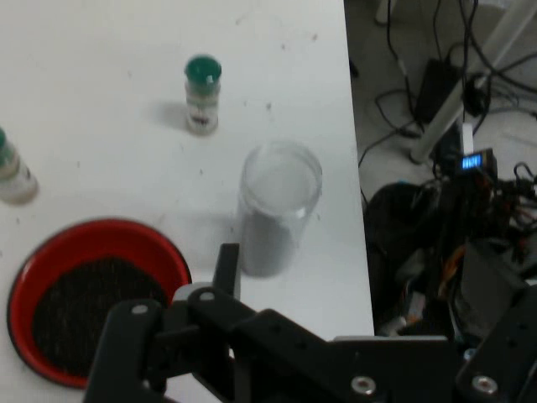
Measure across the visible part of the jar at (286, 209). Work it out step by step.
Real span: about 6.0 cm
Edge pixels: (239, 209), (313, 209)
Span in pixels = 313 - 239 = 74 px
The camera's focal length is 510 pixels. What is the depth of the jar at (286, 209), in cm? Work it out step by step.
Distance = focal length * real span / span in pixels = 510 * 6.0 / 74 = 41.4 cm
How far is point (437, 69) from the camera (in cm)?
136.5
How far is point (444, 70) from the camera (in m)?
1.36
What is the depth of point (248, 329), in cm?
11.6
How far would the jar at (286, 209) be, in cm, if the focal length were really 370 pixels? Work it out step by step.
Distance = focal length * real span / span in pixels = 370 * 6.0 / 74 = 30.0 cm
